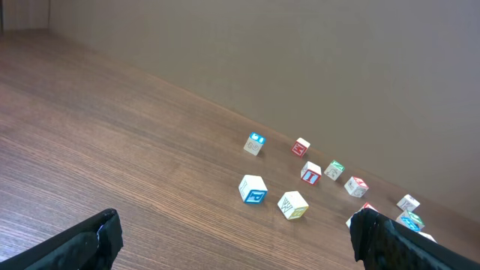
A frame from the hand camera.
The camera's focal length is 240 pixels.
distance camera to the cube at (x=292, y=203):
14 in
